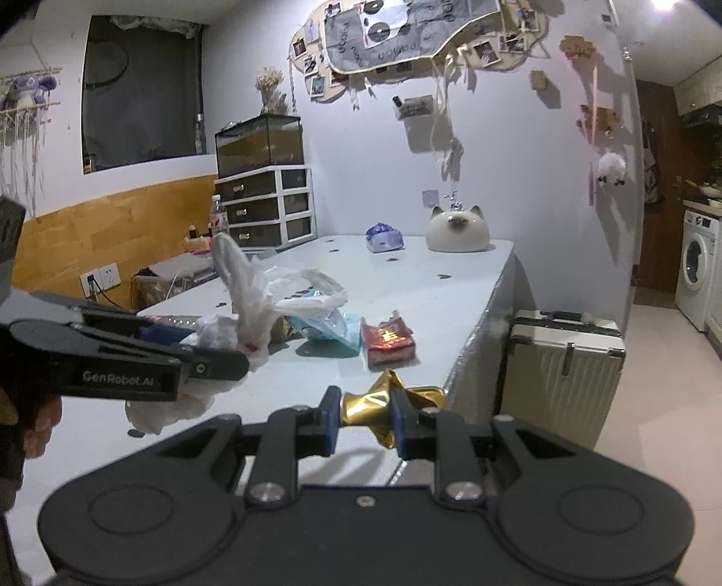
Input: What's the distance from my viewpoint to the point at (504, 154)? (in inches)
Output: about 34.2 inches
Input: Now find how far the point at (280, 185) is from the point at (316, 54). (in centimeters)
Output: about 56.5 centimeters
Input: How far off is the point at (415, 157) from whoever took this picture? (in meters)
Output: about 1.009 meters
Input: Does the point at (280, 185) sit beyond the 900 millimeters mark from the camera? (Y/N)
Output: Y
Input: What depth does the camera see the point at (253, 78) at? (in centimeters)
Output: about 115.2 centimeters
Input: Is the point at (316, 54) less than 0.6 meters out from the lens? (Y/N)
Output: N
